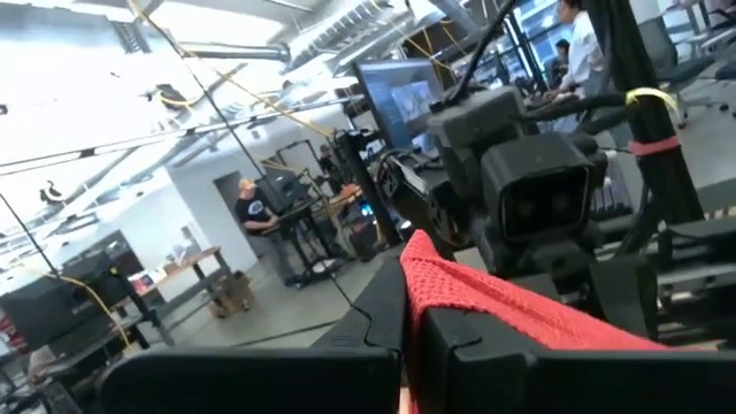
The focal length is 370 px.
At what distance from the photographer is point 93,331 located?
2403 millimetres

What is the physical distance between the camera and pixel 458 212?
0.32 m

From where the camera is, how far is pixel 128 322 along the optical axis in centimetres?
253.4

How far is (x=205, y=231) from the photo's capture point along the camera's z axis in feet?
15.99

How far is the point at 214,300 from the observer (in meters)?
4.68

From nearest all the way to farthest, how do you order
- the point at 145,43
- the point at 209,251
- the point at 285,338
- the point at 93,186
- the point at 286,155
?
the point at 145,43, the point at 285,338, the point at 93,186, the point at 209,251, the point at 286,155

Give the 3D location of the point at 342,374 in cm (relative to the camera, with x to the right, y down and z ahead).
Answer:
(-0.3, 1.5, 3.4)

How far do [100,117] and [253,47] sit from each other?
178.2 cm

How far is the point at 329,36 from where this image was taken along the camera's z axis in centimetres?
476.0

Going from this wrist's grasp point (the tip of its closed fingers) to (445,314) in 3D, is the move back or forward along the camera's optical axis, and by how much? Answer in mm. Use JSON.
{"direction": "back", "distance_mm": 40}

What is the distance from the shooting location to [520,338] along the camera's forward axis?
60mm

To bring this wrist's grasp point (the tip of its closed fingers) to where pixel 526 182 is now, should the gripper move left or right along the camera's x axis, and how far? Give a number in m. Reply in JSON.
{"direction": "right", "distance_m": 0.065}

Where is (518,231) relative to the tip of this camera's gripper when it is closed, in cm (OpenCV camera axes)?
(6.9, -0.8, 9.1)

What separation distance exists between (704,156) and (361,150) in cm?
316.8

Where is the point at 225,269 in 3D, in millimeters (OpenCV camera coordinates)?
(-1872, 759, 4795)

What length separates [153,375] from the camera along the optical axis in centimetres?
3.4

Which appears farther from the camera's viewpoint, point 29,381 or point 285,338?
point 285,338

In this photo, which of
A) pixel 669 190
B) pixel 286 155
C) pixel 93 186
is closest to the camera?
pixel 669 190

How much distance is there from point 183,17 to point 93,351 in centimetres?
282.7

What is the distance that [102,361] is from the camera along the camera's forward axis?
8.099 ft

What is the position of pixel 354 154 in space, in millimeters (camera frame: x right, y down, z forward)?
(-53, -182, 1210)

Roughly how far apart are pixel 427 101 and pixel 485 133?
3.833ft

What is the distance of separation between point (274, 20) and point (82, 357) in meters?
3.69

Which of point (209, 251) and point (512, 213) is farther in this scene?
point (209, 251)

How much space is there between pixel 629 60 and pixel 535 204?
0.41 meters

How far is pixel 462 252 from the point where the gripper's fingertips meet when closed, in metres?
0.24

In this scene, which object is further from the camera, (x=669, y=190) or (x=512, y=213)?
(x=669, y=190)
